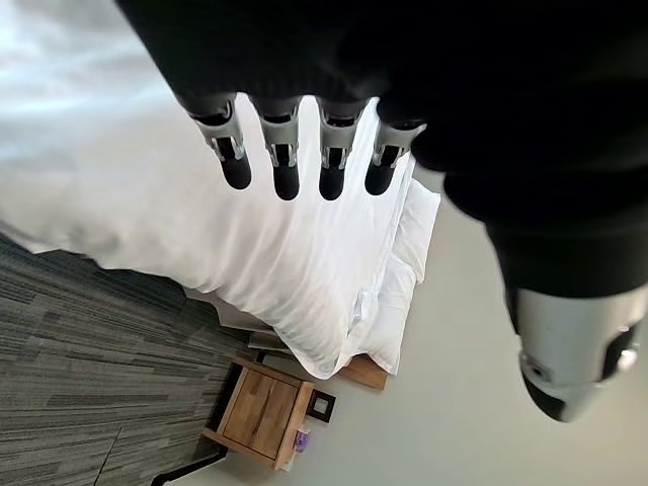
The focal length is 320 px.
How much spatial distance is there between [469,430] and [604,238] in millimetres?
1635

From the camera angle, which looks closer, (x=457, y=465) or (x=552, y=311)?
(x=552, y=311)

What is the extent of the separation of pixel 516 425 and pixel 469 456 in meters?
0.25

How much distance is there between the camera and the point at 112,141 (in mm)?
205

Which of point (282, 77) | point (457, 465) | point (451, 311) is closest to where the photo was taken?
point (282, 77)

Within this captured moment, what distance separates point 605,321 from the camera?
10.4cm

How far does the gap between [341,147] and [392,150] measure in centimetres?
2.3

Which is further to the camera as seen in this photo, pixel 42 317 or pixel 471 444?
pixel 471 444

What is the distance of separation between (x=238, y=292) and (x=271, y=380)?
1119 millimetres

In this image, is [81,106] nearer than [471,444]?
Yes

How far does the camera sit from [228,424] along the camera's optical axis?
133.8 cm

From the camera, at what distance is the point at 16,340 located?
62.8cm

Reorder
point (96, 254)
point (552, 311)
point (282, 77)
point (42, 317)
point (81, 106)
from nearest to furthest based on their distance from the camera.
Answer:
point (282, 77) → point (552, 311) → point (81, 106) → point (96, 254) → point (42, 317)

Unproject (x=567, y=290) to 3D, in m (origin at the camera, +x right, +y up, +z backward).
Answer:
(0.072, -0.009, -0.097)

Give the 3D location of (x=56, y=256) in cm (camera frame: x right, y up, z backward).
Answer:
(-56.7, 1.0, -65.7)

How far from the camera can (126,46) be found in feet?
0.64

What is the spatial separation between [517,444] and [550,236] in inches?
66.93

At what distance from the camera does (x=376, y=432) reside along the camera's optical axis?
1454 millimetres

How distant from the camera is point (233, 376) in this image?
146.1 centimetres

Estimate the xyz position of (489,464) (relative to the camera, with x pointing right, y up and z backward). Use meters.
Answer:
(0.678, -0.868, -1.364)

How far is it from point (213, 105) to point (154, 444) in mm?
1311

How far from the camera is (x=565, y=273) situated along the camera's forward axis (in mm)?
93

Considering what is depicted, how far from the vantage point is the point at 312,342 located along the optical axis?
78.1 centimetres
